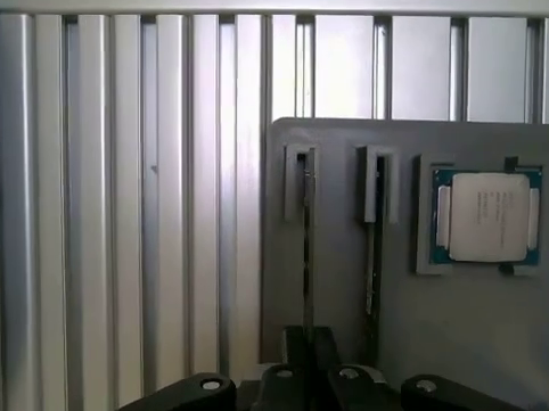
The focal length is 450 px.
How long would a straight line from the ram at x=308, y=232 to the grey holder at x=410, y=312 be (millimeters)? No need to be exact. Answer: 67 mm
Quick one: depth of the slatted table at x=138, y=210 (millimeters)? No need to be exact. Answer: 232 mm
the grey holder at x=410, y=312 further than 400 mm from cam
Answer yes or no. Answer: no
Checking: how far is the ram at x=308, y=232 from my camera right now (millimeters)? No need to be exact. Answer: 216 mm
